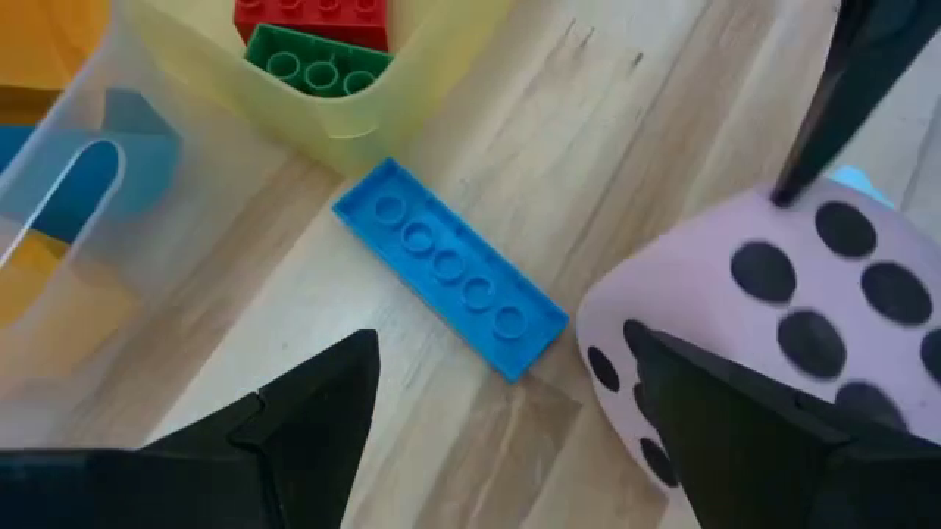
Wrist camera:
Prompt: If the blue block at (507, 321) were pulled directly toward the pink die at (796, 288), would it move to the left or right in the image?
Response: right

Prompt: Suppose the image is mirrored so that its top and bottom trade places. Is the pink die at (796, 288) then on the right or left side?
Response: right

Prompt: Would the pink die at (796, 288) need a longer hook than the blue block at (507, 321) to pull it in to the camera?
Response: no

